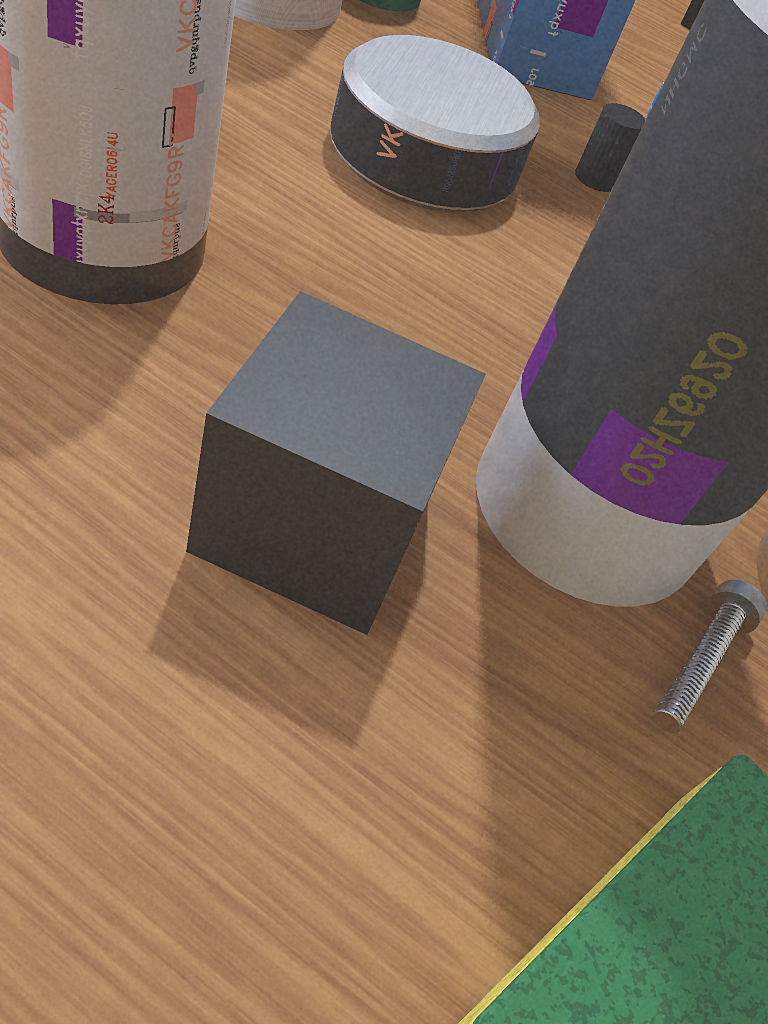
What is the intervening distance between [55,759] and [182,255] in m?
0.170

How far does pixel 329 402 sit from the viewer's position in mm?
220

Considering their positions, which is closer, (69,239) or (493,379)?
(69,239)

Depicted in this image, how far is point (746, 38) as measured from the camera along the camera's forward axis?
172mm

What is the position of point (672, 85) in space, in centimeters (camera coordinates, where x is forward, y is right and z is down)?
(19.5, 6.1, -9.0)

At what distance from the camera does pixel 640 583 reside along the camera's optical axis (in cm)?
26.5

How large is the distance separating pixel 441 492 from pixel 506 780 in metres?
0.092

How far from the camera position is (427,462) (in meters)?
0.215

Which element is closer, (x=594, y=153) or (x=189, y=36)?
(x=189, y=36)

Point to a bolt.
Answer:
(727, 621)

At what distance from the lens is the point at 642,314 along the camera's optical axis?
0.209 meters

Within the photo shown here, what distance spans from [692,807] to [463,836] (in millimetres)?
52

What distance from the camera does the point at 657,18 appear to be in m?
0.589

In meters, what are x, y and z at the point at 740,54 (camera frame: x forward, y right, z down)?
(0.173, 0.067, -0.086)

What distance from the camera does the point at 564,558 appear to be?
0.862ft

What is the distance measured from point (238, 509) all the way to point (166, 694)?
0.048 metres

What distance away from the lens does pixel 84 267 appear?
0.945 feet

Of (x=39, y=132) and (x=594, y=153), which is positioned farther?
(x=594, y=153)

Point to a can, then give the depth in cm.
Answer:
(432, 123), 35.6 cm
